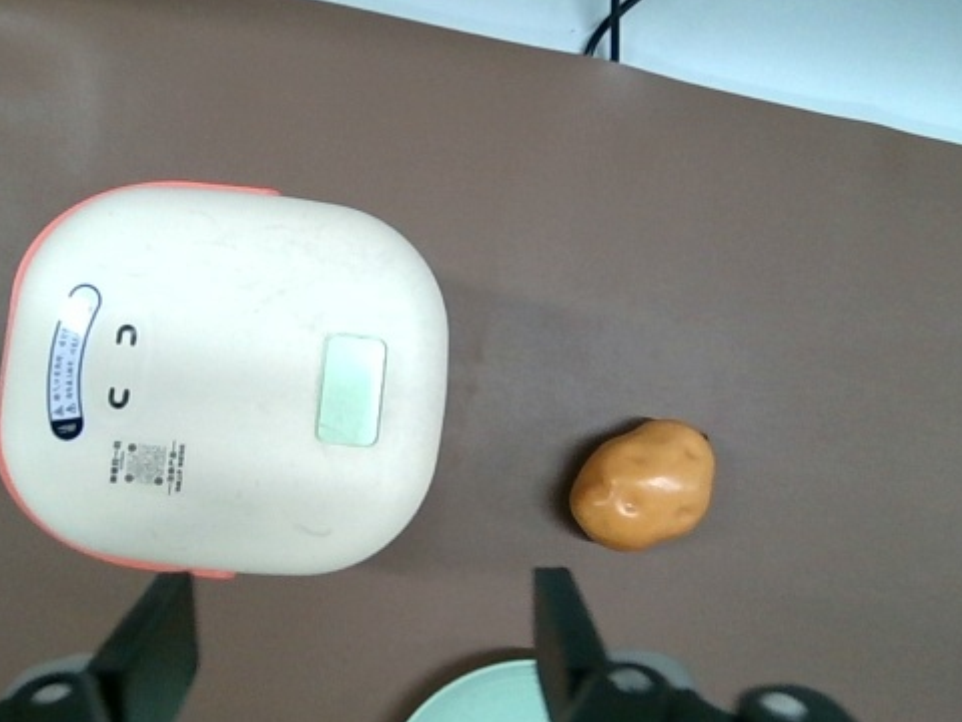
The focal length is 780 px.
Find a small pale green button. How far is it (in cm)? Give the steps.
Position in the image: (351, 404)
Endpoints: (346, 443), (357, 338)
Apparent span = √((357 − 346)² + (443 − 338)²) = 106 px
Physical span ≈ 4.4 cm
Distance from the camera = focal length × physical span ÷ apparent span = 780 × 4.4 ÷ 106 = 32.4 cm
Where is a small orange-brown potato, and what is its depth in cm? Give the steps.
Position in the image: (640, 494)
Endpoints: (578, 521), (713, 453)
Apparent span = √((713 − 578)² + (521 − 453)²) = 151 px
Physical span ≈ 9.0 cm
Distance from the camera = focal length × physical span ÷ apparent span = 780 × 9.0 ÷ 151 = 46.5 cm
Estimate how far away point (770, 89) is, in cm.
53.5
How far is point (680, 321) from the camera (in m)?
0.513
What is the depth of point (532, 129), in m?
0.523
